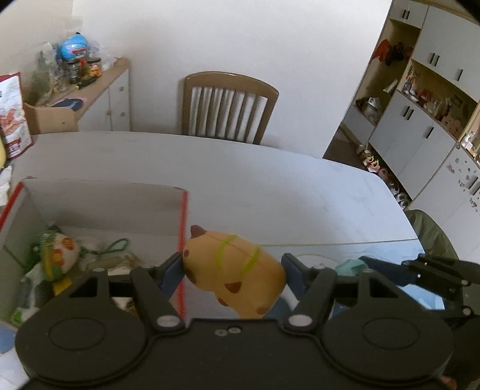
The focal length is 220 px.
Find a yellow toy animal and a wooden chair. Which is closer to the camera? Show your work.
Yellow toy animal: at (237, 270), depth ~ 12.3 cm
Wooden chair: at (228, 108), depth ~ 107.2 cm
Depths: 12.3 < 107.2
Answer: yellow toy animal
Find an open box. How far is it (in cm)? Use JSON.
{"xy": [183, 216], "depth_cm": 25.8}
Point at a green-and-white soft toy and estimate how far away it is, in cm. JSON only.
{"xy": [57, 255], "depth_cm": 21.7}
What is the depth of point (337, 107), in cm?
119.0
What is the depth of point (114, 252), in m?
0.308
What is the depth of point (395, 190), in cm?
194.1
